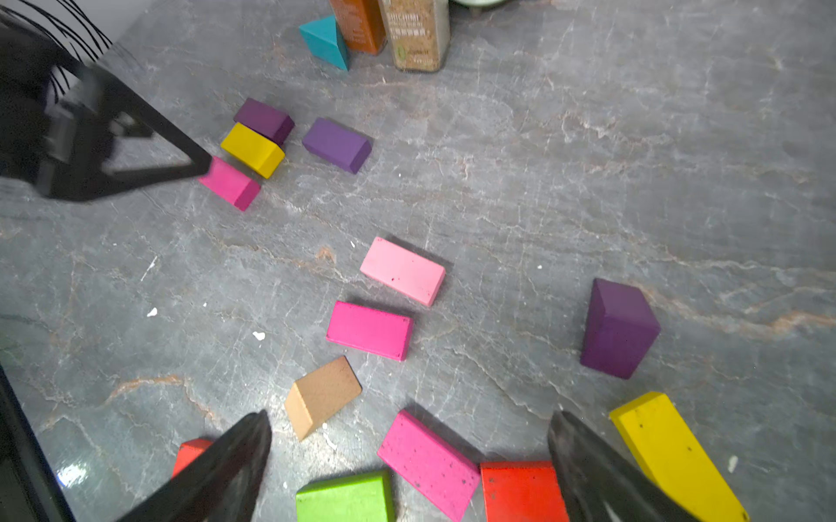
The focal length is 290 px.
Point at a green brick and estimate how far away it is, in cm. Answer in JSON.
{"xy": [346, 496], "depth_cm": 18.5}
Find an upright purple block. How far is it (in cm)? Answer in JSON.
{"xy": [617, 327], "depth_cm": 17.4}
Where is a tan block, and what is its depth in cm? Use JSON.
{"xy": [324, 396], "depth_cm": 20.0}
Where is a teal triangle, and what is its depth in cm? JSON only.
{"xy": [325, 40], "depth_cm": 29.1}
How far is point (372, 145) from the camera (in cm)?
27.8
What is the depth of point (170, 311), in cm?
26.7
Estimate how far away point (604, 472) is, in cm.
7.1
